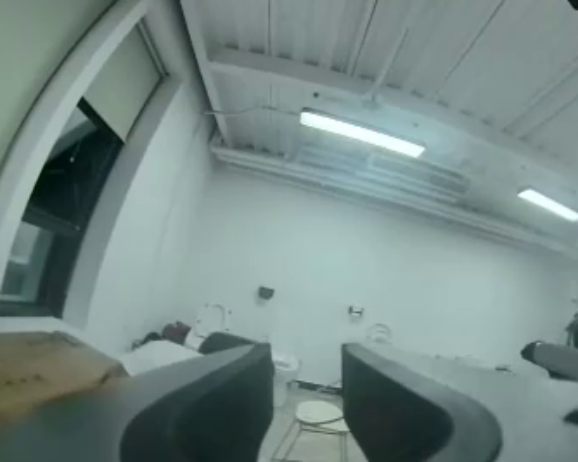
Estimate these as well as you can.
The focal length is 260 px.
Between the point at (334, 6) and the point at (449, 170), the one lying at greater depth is the point at (449, 170).
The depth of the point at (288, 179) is 3.46 metres.
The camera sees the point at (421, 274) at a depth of 3.24 metres.
